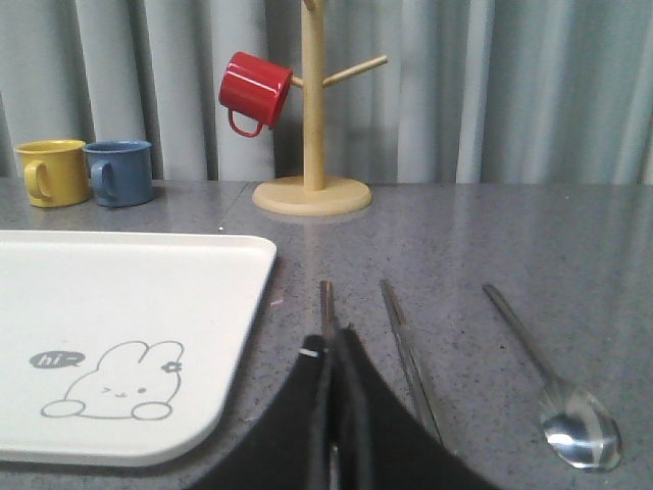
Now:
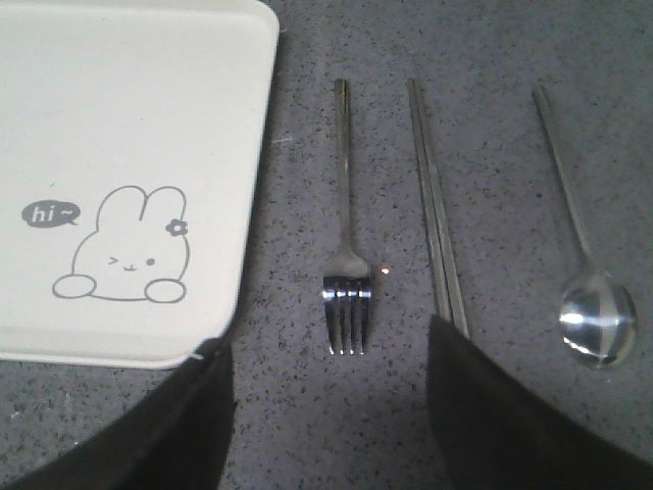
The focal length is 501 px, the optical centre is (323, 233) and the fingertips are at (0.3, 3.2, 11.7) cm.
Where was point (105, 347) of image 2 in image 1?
[81, 453]
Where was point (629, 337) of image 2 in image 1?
[615, 444]
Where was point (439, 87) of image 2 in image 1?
[405, 285]
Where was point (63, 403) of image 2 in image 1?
out of view
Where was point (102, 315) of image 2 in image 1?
[85, 430]
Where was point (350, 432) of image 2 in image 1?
out of view
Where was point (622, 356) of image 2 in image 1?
[614, 460]
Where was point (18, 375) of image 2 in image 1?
out of view
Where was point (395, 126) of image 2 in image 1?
[371, 306]
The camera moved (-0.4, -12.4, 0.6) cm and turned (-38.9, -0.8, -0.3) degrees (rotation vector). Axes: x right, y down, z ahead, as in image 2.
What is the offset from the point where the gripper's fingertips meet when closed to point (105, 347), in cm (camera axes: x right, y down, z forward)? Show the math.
Same point in image 1: (81, 453)
Lens distortion: small
Without the rotation = (81, 453) rotated by (38.9, 0.8, 0.3) degrees = (101, 96)
Parallax in y = 96 - 347 = -251 px
Pixels from centre = 96 - 233 = -137 px
Depth = (focal length · move down - pixels from centre · move ahead) / parallax = (501 · (-12.4) - (-137) · 0.6) / (-251) = (-6212.4 - (-82.2)) / (-251) = -6130.2 / (-251) = 24.4 cm
Right of the camera = (x - centre x) · depth / focal length = (105 - 323) · 24.4 / 501 = -10.6 cm
Down from the camera = (y - centre y) · depth / focal length = (347 - 233) · 24.4 / 501 = 5.6 cm
Offset = (right, down, depth) - fingertips = (-10.6, 5.6, 24.4) - (0.3, 3.2, 11.7) = (-10.9, 2.4, 12.7) cm
Between the fingers? no
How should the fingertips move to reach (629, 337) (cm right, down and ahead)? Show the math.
Same point in image 1: (615, 444)
Lens distortion: small
Without the rotation = (615, 444) rotated by (38.9, 0.8, 0.3) degrees = (612, 91)
Parallax in y = 91 - 337 = -246 px
Pixels from centre = 91 - 233 = -142 px
Depth = (focal length · move down - pixels from centre · move ahead) / parallax = (501 · (-12.4) - (-142) · 0.6) / (-246) = (-6212.4 - (-85.2)) / (-246) = -6127.2 / (-246) = 24.9 cm
Right of the camera ≈ 15.0 cm
Down from the camera ≈ 5.1 cm
Offset = (right, down, depth) - fingertips = (15.0, 5.1, 24.9) - (0.3, 3.2, 11.7) = (14.7, 1.9, 13.2) cm
Between the fingers? no
